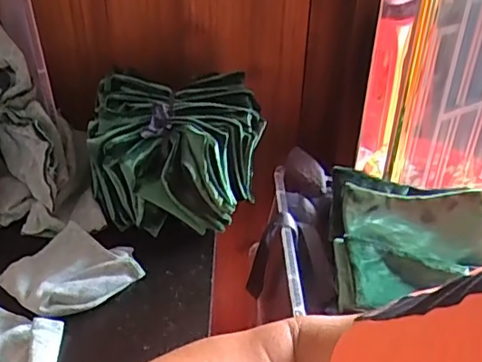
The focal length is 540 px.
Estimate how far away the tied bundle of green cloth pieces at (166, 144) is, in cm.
60.7
